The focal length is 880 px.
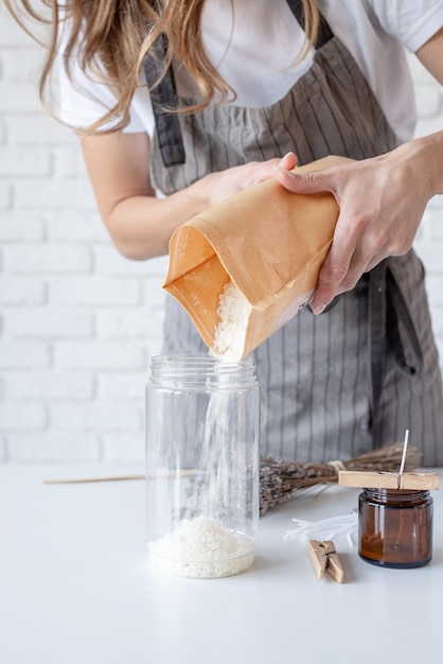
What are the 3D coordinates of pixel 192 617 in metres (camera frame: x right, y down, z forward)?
(-0.02, 0.23, 0.70)

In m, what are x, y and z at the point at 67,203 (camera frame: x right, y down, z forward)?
(-0.37, -0.31, 2.13)

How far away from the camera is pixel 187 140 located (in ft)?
4.16

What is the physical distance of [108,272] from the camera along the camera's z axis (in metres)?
2.13

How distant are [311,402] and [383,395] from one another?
0.35 ft

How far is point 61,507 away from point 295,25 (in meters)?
0.68

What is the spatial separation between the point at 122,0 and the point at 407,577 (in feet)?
2.54

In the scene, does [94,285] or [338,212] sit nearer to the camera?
[338,212]

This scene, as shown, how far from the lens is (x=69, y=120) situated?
1363mm

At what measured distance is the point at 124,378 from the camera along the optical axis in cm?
217

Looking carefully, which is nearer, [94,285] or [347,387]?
[347,387]

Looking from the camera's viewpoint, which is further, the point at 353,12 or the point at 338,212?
the point at 353,12

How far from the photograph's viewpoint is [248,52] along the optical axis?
1.17 meters

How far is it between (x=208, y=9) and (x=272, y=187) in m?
0.40

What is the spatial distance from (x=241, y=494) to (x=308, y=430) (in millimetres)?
423

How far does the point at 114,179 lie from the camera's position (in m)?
1.36

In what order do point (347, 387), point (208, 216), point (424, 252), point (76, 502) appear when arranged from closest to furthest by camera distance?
point (208, 216) → point (76, 502) → point (347, 387) → point (424, 252)

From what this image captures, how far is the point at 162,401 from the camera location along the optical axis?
0.88 metres

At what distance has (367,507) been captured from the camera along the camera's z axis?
81 cm

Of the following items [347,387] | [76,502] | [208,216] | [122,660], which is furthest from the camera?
[347,387]

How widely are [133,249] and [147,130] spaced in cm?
18

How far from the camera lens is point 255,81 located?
46.7 inches

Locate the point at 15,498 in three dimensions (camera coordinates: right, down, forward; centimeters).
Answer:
(-25, 20, 107)
